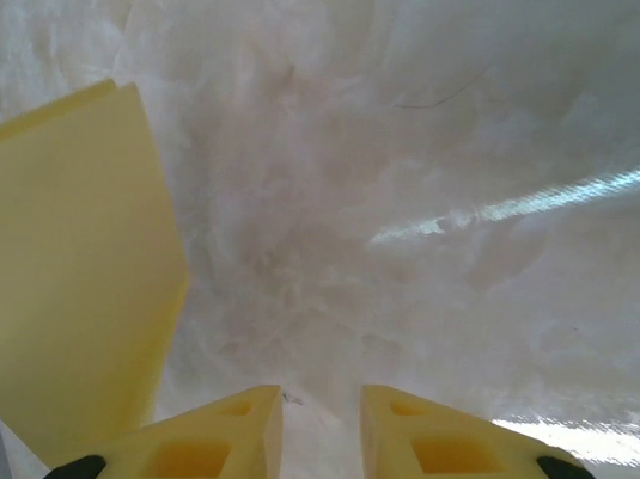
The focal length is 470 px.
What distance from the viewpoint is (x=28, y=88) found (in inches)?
14.96

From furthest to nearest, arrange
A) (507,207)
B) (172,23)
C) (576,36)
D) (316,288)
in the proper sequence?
(172,23), (316,288), (507,207), (576,36)

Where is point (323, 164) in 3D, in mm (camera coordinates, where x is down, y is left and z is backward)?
(-31, -1, -194)

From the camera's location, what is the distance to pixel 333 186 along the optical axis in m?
0.192

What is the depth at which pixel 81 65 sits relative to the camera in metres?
0.313

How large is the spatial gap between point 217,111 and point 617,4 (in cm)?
17.0

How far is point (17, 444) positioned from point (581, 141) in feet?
2.399

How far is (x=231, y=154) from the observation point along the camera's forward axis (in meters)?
0.229

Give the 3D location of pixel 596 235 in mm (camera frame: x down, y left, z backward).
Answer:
(-1, -79, -134)

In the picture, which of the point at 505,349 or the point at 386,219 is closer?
the point at 505,349

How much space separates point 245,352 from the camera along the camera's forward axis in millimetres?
249

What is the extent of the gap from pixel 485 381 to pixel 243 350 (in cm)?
13.1

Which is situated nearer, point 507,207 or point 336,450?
point 507,207

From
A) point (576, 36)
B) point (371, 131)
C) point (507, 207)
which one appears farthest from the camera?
point (371, 131)

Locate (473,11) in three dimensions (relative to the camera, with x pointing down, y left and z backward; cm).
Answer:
(-7.1, -4.8, -14.5)

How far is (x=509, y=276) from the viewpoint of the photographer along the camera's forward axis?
0.498ft

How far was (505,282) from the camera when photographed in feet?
0.502

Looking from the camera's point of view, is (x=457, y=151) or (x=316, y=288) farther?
(x=316, y=288)

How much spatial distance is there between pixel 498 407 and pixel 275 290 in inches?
4.29

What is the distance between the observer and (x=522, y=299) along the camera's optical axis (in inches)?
5.92

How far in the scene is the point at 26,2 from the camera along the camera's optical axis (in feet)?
1.164

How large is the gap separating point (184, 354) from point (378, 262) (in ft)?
0.527

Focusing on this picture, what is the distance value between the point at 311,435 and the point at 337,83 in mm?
161
